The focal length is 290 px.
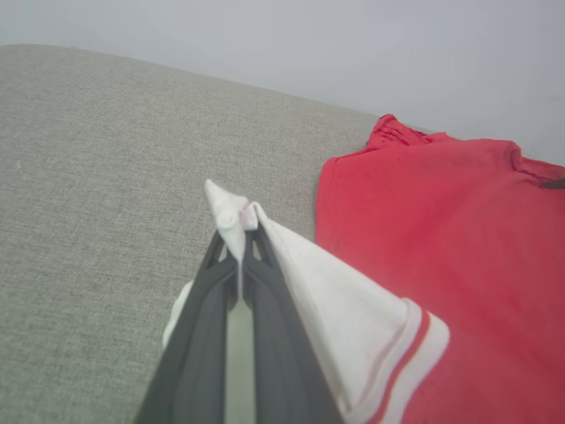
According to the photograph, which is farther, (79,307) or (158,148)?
(158,148)

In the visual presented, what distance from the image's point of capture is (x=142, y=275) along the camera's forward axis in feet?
0.469

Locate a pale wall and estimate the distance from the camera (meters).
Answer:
(286, 46), 0.494 meters

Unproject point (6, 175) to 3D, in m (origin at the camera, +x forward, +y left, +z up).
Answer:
(0.157, 0.173, 0.022)

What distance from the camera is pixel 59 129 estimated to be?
0.650ft

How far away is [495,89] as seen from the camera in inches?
22.09

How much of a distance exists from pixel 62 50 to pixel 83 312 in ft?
1.169

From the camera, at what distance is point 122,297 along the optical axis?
134 millimetres

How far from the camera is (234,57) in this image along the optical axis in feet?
1.643

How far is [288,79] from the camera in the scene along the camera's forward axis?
1.745ft

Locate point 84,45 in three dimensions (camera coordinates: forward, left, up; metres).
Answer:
(0.471, 0.362, 0.307)

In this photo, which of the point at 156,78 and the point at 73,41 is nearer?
the point at 156,78

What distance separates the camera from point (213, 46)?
0.487 metres

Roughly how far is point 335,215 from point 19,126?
0.802 feet

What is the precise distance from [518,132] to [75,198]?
30.85 inches

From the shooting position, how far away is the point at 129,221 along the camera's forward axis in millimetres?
161

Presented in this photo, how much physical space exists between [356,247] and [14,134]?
0.839 ft

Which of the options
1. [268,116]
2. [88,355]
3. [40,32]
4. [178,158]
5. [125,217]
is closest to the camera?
[88,355]
